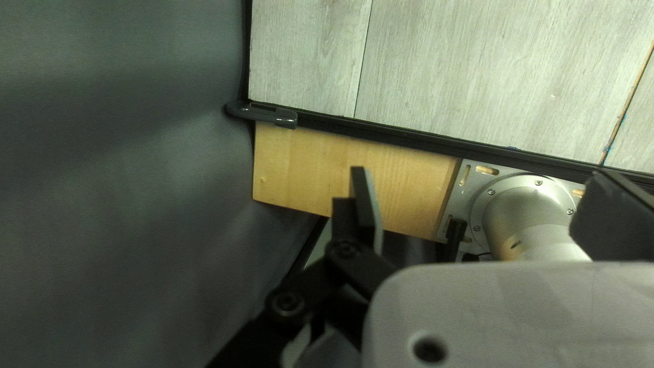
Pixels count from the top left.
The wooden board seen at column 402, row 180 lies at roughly 20.4 in from the camera.
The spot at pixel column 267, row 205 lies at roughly 25.1 in from the camera.
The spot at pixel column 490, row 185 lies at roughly 19.1 in from the camera.
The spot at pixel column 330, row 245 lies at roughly 4.2 in from the camera.
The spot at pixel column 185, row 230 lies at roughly 18.0 in from the camera.
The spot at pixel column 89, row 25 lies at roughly 11.9 in from the camera.
